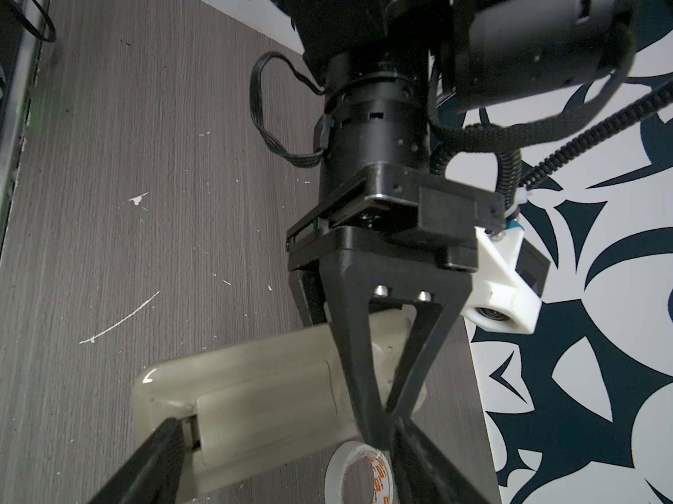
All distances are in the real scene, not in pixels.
Distance, the spot at pixel (175, 290) to the spot at pixel (226, 382)?
=> 0.232 meters.
So how far is the spot at pixel (426, 138) from the spot at pixel (110, 65)?
=> 0.378 meters.
What depth would a depth sensor at the camera report for the spot at pixel (426, 138)?
=> 0.157 meters.
The spot at pixel (528, 354) vs the spot at pixel (252, 277): is the first one nearer the camera? Return a boolean.
=> False
